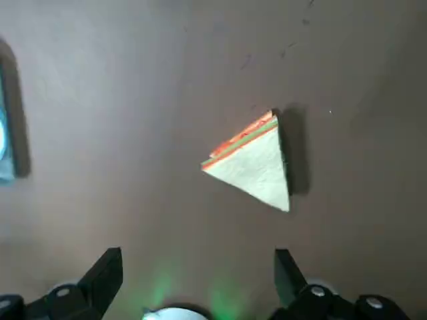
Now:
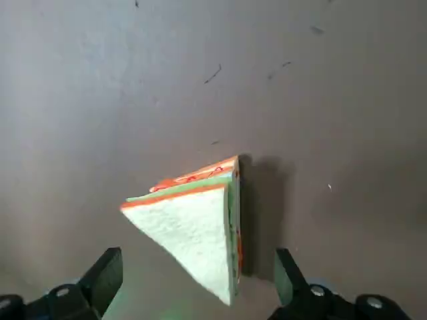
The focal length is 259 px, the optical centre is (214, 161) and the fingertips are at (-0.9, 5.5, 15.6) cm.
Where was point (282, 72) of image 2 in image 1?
[290, 50]
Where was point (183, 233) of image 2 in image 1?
[252, 169]
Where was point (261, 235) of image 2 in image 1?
[294, 160]
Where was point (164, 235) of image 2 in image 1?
[238, 176]
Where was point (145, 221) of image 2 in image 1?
[223, 171]
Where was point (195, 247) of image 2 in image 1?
[261, 176]
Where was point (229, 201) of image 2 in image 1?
[279, 136]
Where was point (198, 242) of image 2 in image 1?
[263, 171]
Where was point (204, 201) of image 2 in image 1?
[265, 139]
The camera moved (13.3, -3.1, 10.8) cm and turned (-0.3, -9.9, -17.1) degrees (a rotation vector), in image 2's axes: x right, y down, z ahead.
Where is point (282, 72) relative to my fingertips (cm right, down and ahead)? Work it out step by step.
Match in image 1: (290, 50)
Lens distortion: small
Corrected for the turn = (290, 50) rotated by (0.3, 9.9, 17.1) degrees = (374, 76)
Parallax in x = 374 − 282 = 92 px
Pixels from centre = 374 − 214 = 160 px
Depth = (focal length × move right − pixels from centre × move ahead) ÷ parallax = (259 × 13.3 − 160 × 10.8) ÷ 92 = (3444.7 − 1728) ÷ 92 = 1716.7 ÷ 92 = 18.7 cm
Right of the camera = (x − centre x) × depth ÷ focal length = (282 − 214) × 18.7 ÷ 259 = 4.9 cm
Down from the camera = (y − centre y) × depth ÷ focal length = (72 − 161) × 18.7 ÷ 259 = -6.4 cm
From the fingertips = (right, down, depth) − fingertips = (4.9, -6.4, 18.7) − (-0.9, 5.5, 15.6) = (5.8, -11.9, 3.1) cm
Between the fingers? no
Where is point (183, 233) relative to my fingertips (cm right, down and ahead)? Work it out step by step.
Match in image 1: (252, 169)
Lens distortion: small
Corrected for the turn = (252, 169) rotated by (0.3, 9.9, 17.1) degrees = (295, 186)
Parallax in x = 295 − 183 = 112 px
Pixels from centre = 295 − 214 = 81 px
Depth = (focal length × move right − pixels from centre × move ahead) ÷ parallax = (259 × 13.3 − 81 × 10.8) ÷ 112 = (3444.7 − 874.8) ÷ 112 = 2569.9 ÷ 112 = 22.9 cm
Right of the camera = (x − centre x) × depth ÷ focal length = (183 − 214) × 22.9 ÷ 259 = -2.7 cm
Down from the camera = (y − centre y) × depth ÷ focal length = (233 − 161) × 22.9 ÷ 259 = 6.4 cm
From the fingertips = (right, down, depth) − fingertips = (-2.7, 6.4, 22.9) − (-0.9, 5.5, 15.6) = (-1.8, 0.9, 7.3) cm
Between the fingers? no
